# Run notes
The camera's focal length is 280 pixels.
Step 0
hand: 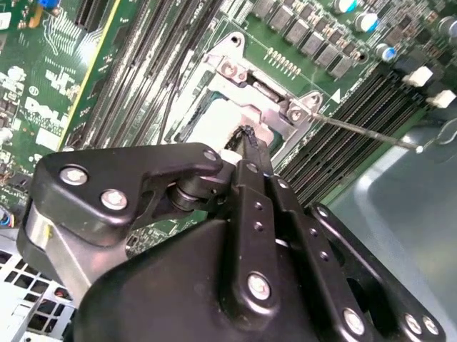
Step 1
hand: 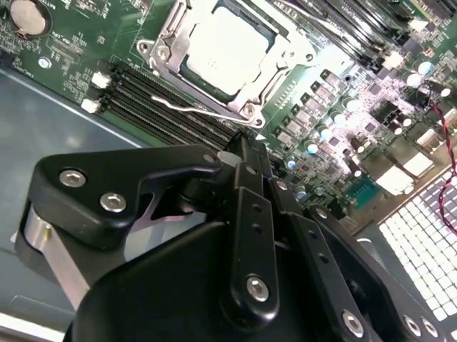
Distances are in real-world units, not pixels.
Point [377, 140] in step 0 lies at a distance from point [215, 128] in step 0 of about 100 mm.
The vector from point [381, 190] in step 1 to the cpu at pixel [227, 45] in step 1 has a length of 167 mm.
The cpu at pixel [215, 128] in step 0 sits 169 mm from the camera.
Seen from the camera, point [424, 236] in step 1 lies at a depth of 183 mm.
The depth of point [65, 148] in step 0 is 159 mm.
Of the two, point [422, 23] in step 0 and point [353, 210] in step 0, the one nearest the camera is point [422, 23] in step 0.
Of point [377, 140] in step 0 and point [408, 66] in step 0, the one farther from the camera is point [377, 140] in step 0.
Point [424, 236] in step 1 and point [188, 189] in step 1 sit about 166 mm from each other.
